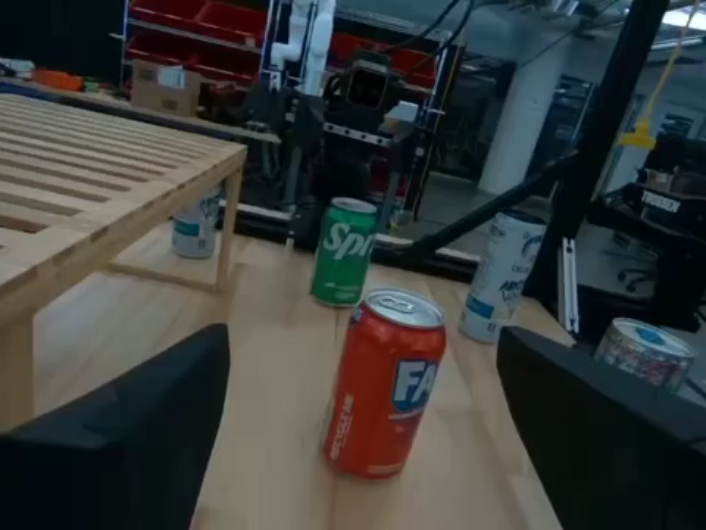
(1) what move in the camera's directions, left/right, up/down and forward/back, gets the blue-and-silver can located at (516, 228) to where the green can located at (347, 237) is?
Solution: Left 18.9 centimeters, down 0.9 centimeters, forward 1.1 centimeters.
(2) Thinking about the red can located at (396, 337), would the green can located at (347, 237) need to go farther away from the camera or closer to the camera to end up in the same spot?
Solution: Closer.
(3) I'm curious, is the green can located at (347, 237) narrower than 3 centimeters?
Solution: No.
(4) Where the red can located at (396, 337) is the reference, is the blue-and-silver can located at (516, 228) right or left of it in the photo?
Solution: Right.
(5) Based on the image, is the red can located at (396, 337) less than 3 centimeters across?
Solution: No.
